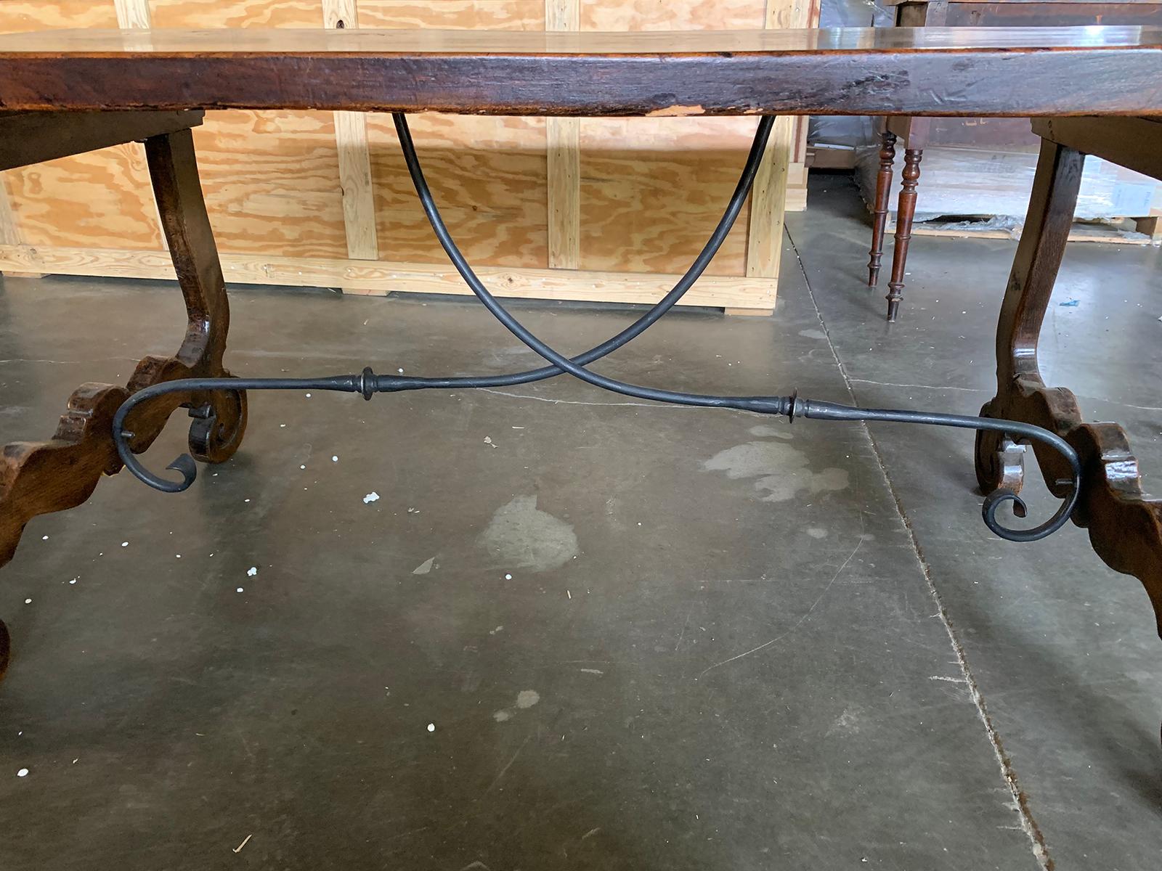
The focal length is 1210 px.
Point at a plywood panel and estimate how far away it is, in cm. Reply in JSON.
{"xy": [465, 189], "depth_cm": 296.9}
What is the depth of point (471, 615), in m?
1.931
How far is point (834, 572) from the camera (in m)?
2.013
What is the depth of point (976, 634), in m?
1.900
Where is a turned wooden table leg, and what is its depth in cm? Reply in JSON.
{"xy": [903, 228], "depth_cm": 289.5}
